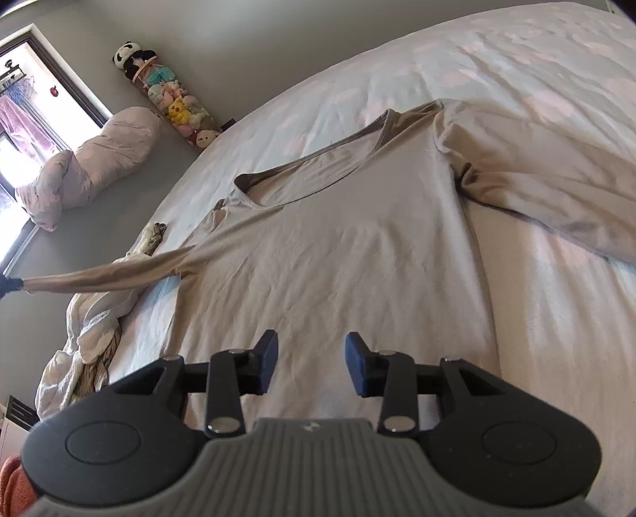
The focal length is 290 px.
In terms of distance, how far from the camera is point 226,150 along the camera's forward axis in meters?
0.825

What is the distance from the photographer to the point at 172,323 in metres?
0.337

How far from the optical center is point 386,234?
242 millimetres

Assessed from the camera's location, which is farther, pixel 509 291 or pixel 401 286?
pixel 401 286

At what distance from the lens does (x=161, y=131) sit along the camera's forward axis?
1822 mm

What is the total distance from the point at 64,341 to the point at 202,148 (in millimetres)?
1626

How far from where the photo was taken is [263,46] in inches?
59.41

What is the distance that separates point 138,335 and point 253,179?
314 mm

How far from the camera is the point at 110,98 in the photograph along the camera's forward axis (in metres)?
1.483

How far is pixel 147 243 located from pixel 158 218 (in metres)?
0.259

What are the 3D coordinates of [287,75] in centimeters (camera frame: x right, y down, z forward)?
(-16.7, -126.0, 165.8)

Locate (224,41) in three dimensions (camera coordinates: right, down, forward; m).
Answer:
(-0.590, -1.502, 1.494)

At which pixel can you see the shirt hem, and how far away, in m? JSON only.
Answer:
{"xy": [318, 381], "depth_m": 0.192}

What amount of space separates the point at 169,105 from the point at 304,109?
166.7 centimetres

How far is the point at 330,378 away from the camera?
18.9 centimetres

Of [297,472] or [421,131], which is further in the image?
[421,131]

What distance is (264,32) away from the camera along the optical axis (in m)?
1.430

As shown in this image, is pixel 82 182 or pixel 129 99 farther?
pixel 129 99
